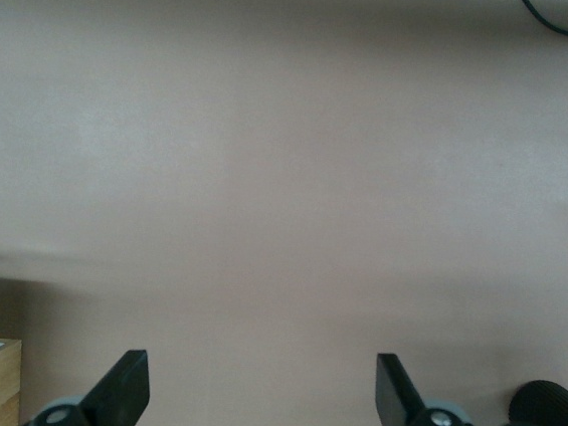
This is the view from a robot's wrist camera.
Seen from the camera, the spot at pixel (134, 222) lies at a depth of 53.8 centimeters.
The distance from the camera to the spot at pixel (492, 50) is 52.4 centimeters.
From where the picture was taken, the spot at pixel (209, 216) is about 53.7 centimeters away.
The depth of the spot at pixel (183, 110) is 52.9 centimeters.
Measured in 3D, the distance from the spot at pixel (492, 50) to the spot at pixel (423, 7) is 11.0 centimeters.
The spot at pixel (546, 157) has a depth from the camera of 53.1 centimeters.
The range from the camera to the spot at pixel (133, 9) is 52.2 centimeters.
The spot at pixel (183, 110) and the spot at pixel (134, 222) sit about 16.8 centimeters from each other.
